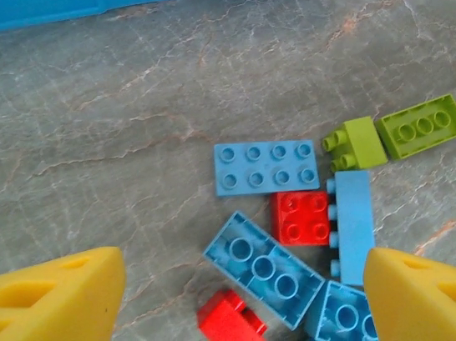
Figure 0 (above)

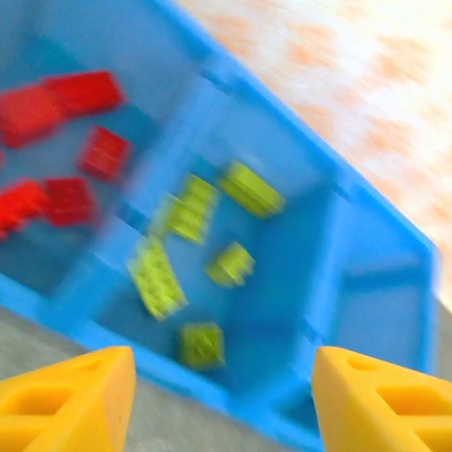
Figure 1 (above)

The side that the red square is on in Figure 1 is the left.
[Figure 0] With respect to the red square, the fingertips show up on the left side of the frame.
